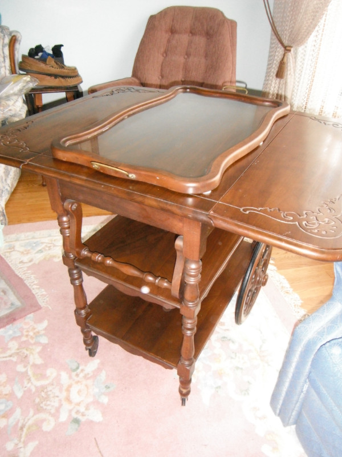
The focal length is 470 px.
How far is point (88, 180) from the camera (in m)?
1.22
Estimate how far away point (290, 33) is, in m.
2.19
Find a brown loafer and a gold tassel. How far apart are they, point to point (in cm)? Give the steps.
Brown loafer: pixel (46, 67), depth ≈ 235.1 cm
Gold tassel: pixel (283, 64), depth ≈ 218.4 cm
Difference across the image ≈ 114.1 cm
Depth difference = 235.1 - 218.4 = 16.7 cm
Total distance = √(difference across the image² + depth difference²) = √(114.1² + 16.7²) = 115.3 cm
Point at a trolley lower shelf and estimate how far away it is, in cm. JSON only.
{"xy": [159, 322], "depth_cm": 155.5}
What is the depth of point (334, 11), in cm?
207.4
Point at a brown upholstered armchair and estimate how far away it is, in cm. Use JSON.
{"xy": [184, 51], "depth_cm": 232.8}
